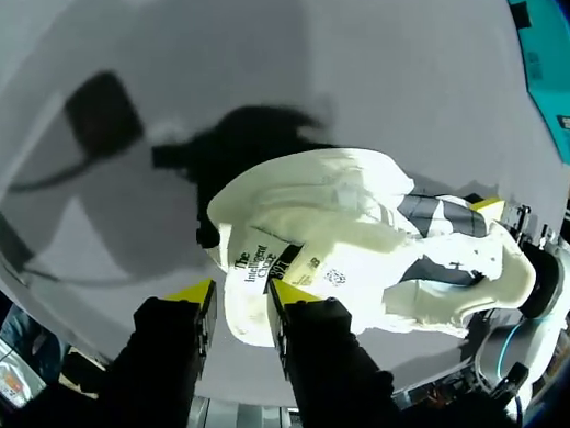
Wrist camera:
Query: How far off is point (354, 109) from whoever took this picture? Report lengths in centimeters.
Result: 16.0 cm or so.
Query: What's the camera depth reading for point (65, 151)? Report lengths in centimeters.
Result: About 14.0 cm from the camera.
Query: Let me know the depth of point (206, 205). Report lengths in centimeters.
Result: 17.4 cm, roughly.
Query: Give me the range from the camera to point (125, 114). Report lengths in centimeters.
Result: Point (125, 114) sits about 14.0 cm away.
